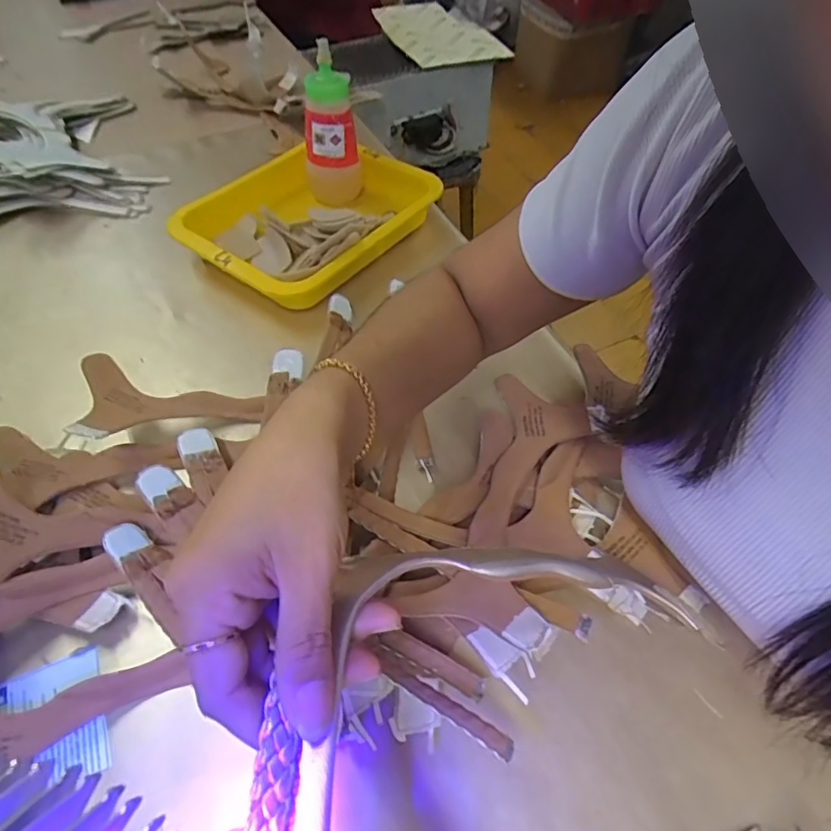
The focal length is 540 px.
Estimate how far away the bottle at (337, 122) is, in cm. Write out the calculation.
Edges: (318, 38), (340, 207)
Physical size ~ 19.0 cm
Size in the image = sqrt((340 - 318)**2 + (207 - 38)**2) = 170 px
Distance = focal length * physical size / size in the image = 540 * 19.0 / 170 = 60.4 cm
